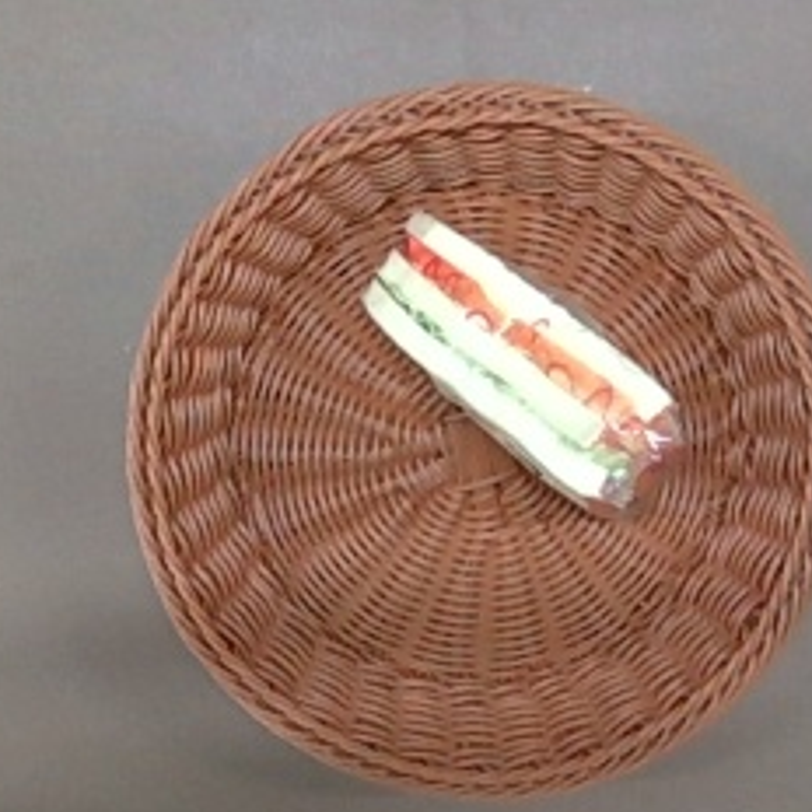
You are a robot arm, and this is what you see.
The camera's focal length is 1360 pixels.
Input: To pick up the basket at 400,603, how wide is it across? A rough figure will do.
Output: About 29 centimeters across.
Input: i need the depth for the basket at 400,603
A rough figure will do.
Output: It's about 61 centimeters away.
